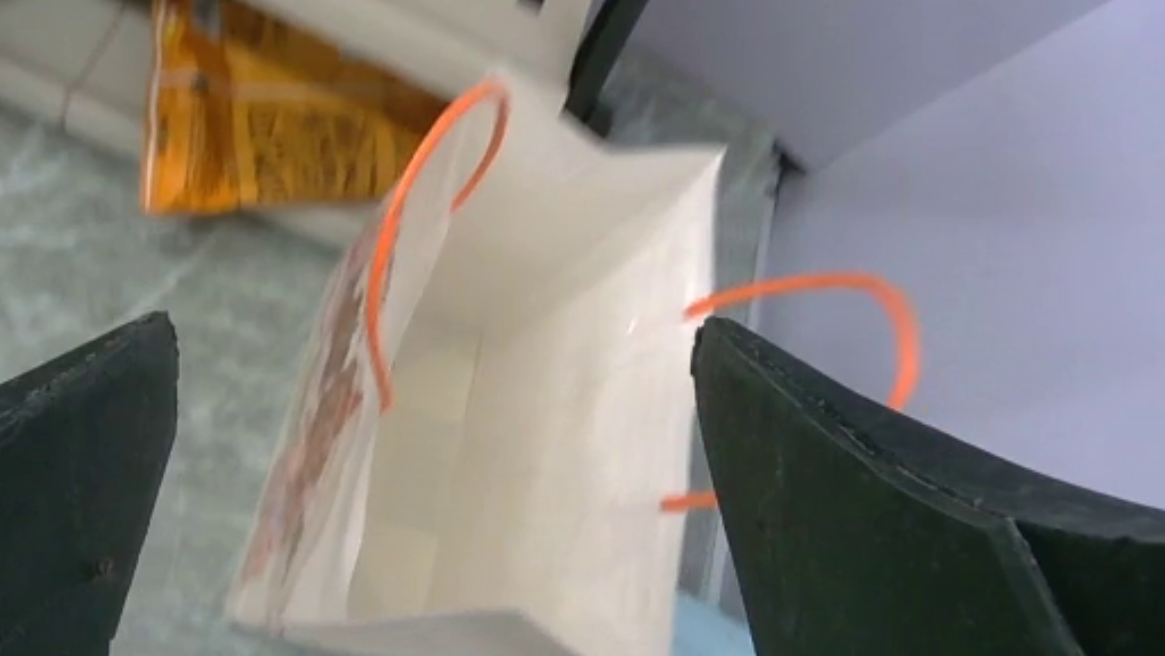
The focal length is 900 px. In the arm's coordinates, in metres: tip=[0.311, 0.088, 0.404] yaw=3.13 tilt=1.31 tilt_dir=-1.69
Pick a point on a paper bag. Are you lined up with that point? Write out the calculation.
Paper bag: at (487, 439)
Spot straight below the gripper: (201, 527)
Offset right in the picture ≈ 0.152 m
Offset up in the picture ≈ 0.052 m
Picture right, in the arm's axes = (cos(yaw), sin(yaw)) = (cos(3.13), sin(3.13)) = (-1.000, 0.012)
Picture up, in the arm's axes = (-sin(yaw), cos(yaw)) = (-0.012, -1.000)
Move = offset right × picture right + offset up × picture up = 0.152 × (-1.000, 0.012) + 0.052 × (-0.012, -1.000) = (-0.153, -0.050) m
Goal = tip + move = (0.311, 0.088) + (-0.153, -0.050) = (0.158, 0.038) m
Length of the move = √((-0.153)² + (-0.050)²) = 0.161 m
Lined up (within 0.02 m)? 0.161 ≥ 0.02, so no
